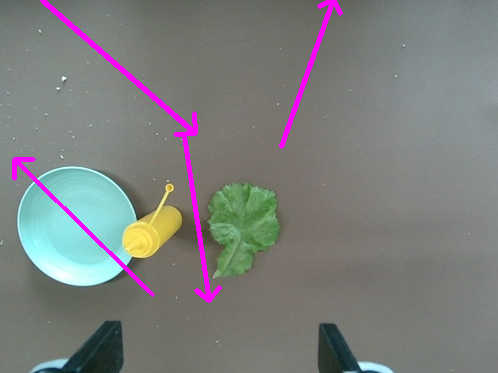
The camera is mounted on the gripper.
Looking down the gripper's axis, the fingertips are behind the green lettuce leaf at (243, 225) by 0.385m.
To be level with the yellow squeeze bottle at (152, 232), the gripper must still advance 0.257m.
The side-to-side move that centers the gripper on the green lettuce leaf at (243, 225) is 0.011m to the right.
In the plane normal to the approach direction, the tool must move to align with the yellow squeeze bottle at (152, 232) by 0.103m to the left and 0.001m up.
